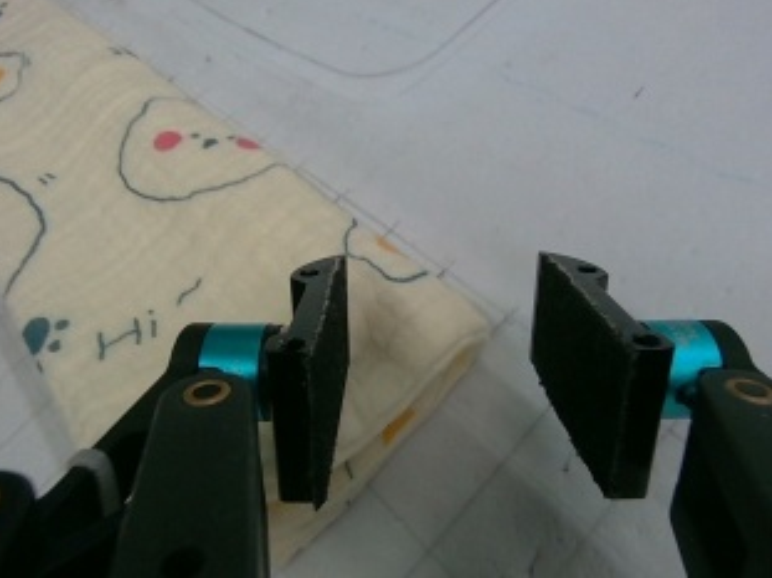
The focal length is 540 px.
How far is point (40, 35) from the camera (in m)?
0.202
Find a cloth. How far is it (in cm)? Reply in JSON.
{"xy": [137, 224], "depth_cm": 13.3}
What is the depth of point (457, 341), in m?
0.099
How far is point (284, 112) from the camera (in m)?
0.173
